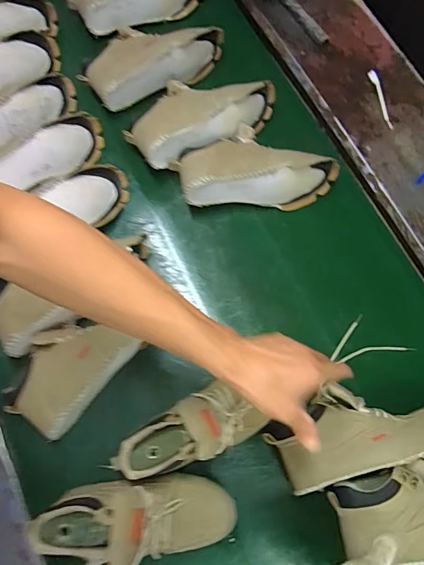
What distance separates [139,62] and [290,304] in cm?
58.7

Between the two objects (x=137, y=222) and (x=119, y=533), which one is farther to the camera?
(x=137, y=222)

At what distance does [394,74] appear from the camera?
2.533ft

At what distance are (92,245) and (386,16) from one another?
101.9cm

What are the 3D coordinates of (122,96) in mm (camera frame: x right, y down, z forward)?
(-182, -380, 770)

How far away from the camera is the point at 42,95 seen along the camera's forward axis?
0.766 meters

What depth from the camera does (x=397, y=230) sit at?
0.716 m

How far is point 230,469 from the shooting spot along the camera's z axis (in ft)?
2.066

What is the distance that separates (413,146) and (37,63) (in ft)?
2.625

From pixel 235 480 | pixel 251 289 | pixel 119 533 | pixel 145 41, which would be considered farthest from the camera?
pixel 145 41

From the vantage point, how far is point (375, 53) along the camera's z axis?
2.592 ft

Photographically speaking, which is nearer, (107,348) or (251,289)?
(107,348)

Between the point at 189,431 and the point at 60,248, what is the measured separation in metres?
0.336

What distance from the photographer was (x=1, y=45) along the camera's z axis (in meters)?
0.761

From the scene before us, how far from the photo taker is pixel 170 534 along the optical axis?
1.769 feet

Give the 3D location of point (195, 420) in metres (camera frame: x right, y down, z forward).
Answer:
(-0.023, 0.196, 0.537)

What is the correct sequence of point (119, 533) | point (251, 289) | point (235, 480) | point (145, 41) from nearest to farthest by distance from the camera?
point (119, 533)
point (235, 480)
point (251, 289)
point (145, 41)

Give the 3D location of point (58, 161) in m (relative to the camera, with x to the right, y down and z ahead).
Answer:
(-0.300, -0.236, 0.737)

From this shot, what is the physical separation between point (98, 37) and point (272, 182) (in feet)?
1.852

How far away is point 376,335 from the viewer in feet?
2.239

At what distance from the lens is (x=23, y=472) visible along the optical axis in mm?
600

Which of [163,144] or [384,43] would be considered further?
[384,43]

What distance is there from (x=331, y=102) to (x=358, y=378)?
0.566m
